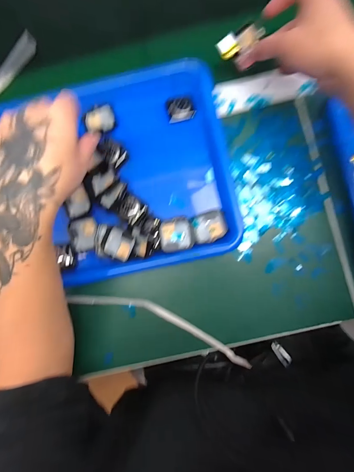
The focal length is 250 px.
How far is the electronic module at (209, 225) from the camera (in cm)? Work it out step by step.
Opposite edges: (193, 233), (225, 222)
True size: about 4.3 cm
Size in the image = sqrt((225 - 193)^2 + (233 - 222)^2) = 34 px
Depth = focal length * true size / size in the image = 250 * 4.3 / 34 = 31.6 cm
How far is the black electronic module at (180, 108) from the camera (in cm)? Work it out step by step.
Opposite edges: (167, 112), (194, 106)
True size: about 3.8 cm
Size in the image = sqrt((194 - 167)^2 + (112 - 106)^2) = 28 px
Depth = focal length * true size / size in the image = 250 * 3.8 / 28 = 33.9 cm
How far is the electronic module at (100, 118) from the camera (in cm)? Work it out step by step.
Opposite edges: (84, 119), (115, 119)
True size: about 4.3 cm
Size in the image = 115 - 84 = 31 px
Depth = focal length * true size / size in the image = 250 * 4.3 / 31 = 34.7 cm
